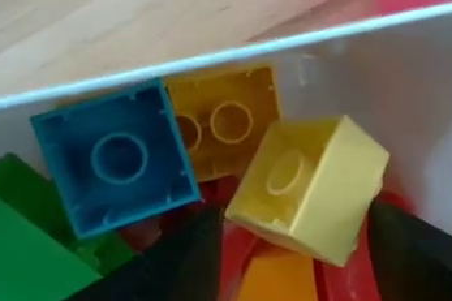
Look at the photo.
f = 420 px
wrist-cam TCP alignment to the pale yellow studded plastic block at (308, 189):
1 mm right; 12 mm up
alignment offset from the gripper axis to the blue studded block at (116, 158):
47 mm left; 16 mm up
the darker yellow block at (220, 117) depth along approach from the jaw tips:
28 mm
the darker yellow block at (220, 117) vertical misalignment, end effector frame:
19 mm up
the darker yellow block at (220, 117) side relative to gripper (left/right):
left
